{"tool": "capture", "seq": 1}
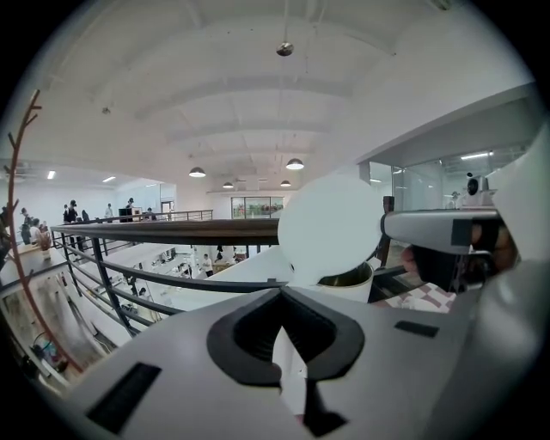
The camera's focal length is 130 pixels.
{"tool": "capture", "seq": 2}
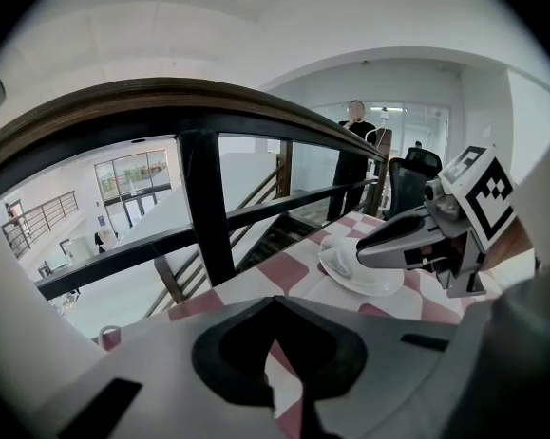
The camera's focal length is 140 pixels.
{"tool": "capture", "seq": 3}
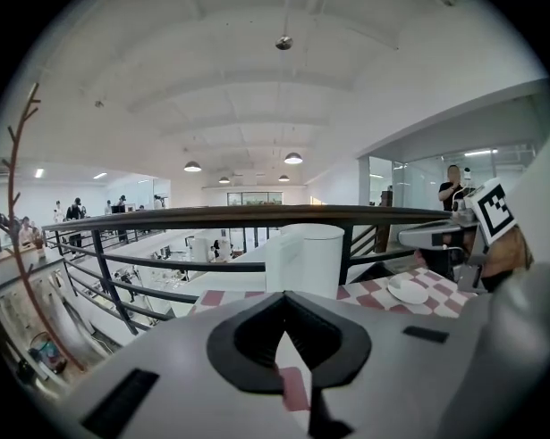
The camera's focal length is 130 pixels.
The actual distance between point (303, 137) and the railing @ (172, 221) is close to five hundred centimetres.
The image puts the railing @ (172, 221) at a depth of forty-five centimetres.
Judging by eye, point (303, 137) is four hundred twenty-nine centimetres from the camera.
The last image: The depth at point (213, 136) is four hundred centimetres.
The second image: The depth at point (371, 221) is thirty-nine centimetres.
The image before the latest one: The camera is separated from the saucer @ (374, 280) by eighteen centimetres.
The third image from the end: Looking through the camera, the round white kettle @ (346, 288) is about fourteen centimetres away.
